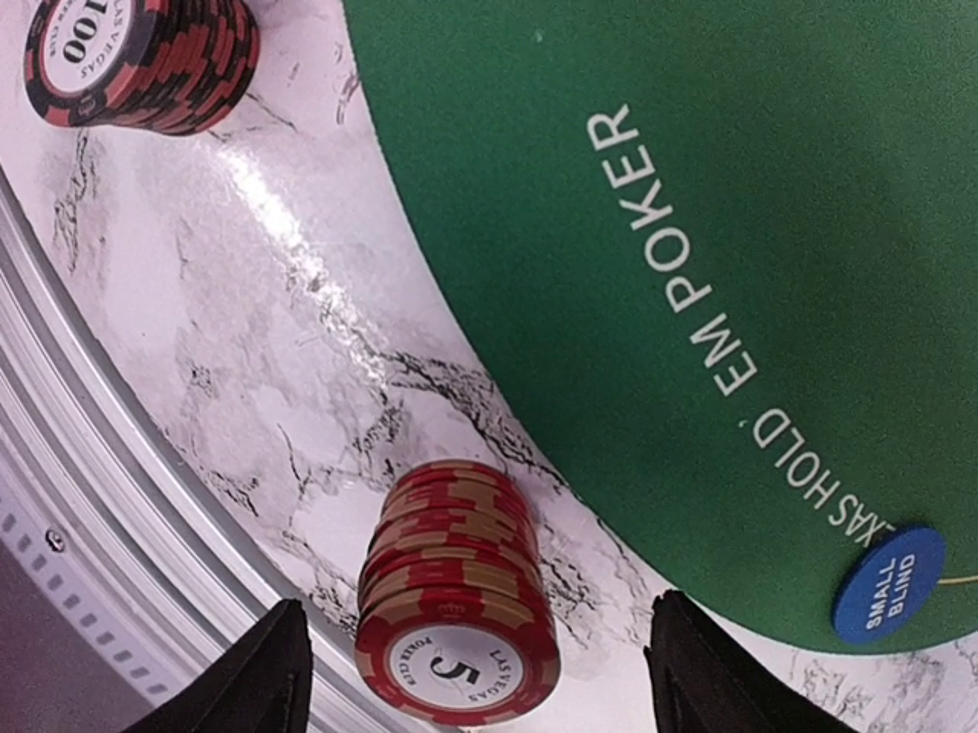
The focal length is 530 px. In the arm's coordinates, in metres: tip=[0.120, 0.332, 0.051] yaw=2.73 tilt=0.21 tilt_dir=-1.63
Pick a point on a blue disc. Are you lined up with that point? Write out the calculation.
Blue disc: pixel (887, 582)
Going straight down, the gripper lands at: (482, 629)
Gap right in the picture ≈ 0.132 m
Gap up in the picture ≈ -0.029 m, ignoring height (the point only appears above the landing spot because of the viewpoint)
Picture right, in the arm's axes = (cos(yaw), sin(yaw)) = (cos(2.73), sin(2.73)) = (-0.916, 0.400)
Picture up, in the arm's axes = (-sin(yaw), cos(yaw)) = (-0.400, -0.916)
Move = gap right × picture right + gap up × picture up = 0.132 × (-0.916, 0.400) + (-0.029) × (-0.400, -0.916) = (-0.109, 0.079) m
New position = tip + move = (0.120, 0.332) + (-0.109, 0.079) = (0.011, 0.411) m
Distance to move = √((-0.109)² + 0.079²) = 0.135 m
Lined up (within 0.02 m)? 0.135 ≥ 0.02, so no
